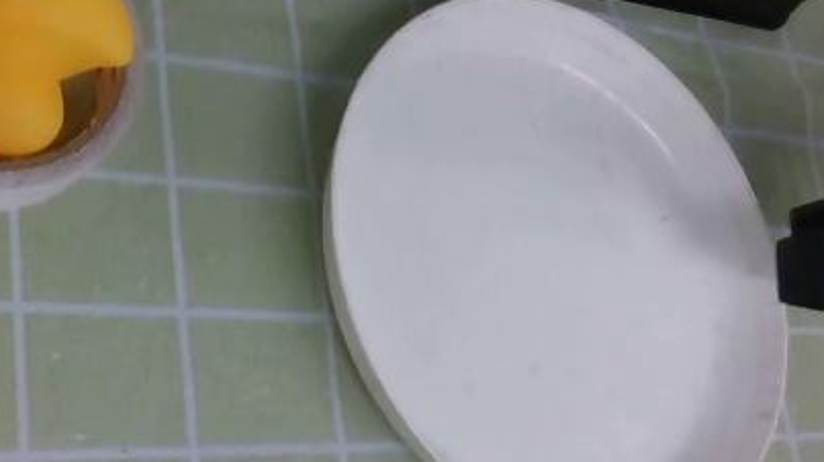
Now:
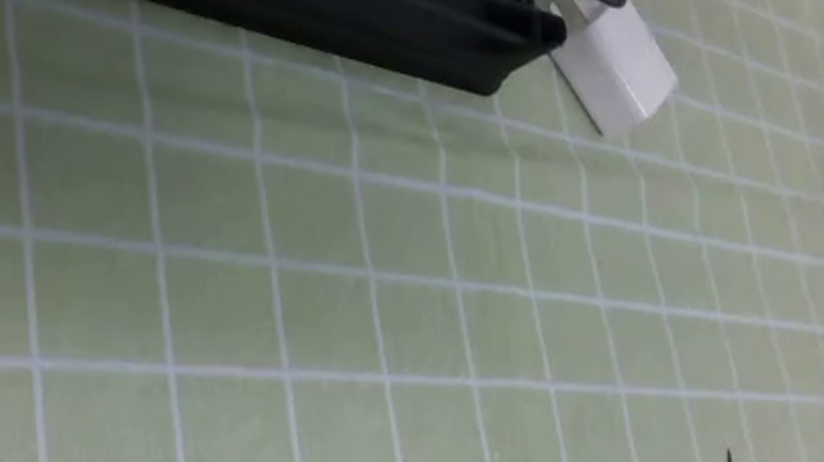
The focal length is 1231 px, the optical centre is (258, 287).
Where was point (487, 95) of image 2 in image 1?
[774, 29]
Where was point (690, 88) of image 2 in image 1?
out of view
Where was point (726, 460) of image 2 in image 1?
out of view
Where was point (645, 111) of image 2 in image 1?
out of view
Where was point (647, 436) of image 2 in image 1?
out of view
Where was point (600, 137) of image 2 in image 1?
out of view
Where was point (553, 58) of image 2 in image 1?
out of view
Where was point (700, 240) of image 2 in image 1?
out of view
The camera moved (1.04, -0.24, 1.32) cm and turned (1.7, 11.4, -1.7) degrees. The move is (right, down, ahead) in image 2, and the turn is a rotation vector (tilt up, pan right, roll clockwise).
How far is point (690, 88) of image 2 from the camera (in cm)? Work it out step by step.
Match in image 1: out of view, so can't triangulate
Estimated depth ≈ 71.2 cm
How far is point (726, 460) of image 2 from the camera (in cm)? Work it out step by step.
Match in image 1: out of view, so can't triangulate
Estimated depth ≈ 59.9 cm
